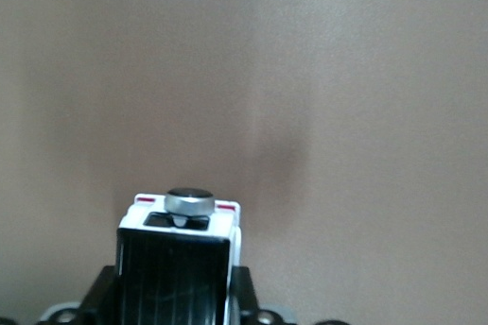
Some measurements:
- the small round knob at x=183, y=201 maximum length: 19 millimetres.
